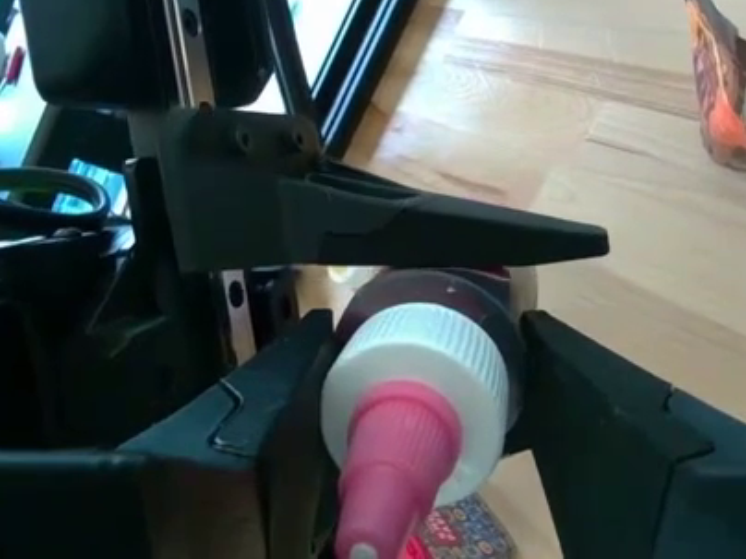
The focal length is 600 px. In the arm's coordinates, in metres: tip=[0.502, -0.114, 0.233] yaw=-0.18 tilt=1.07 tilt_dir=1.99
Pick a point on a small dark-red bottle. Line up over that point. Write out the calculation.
Small dark-red bottle: at (421, 305)
Where the gripper would land: (422, 336)
Offset right in the image: about 0.013 m
Offset up in the image: about -0.001 m
Image right, in the arm's axes = (cos(yaw), sin(yaw)) = (cos(-0.18), sin(-0.18)) = (0.984, -0.179)
Image up, in the arm's axes = (-sin(yaw), cos(yaw)) = (0.179, 0.984)
Move = offset right * image right + offset up * image up = 0.013 * (0.984, -0.179) + (-0.001) * (0.179, 0.984) = (0.013, -0.003) m
Target = tip + move = (0.502, -0.114) + (0.013, -0.003) = (0.515, -0.117) m
Length of the move = sqrt(0.013^2 + (-0.003)^2) = 0.013 m
Lined up already (within 0.02 m)? 0.013 < 0.02, so yes
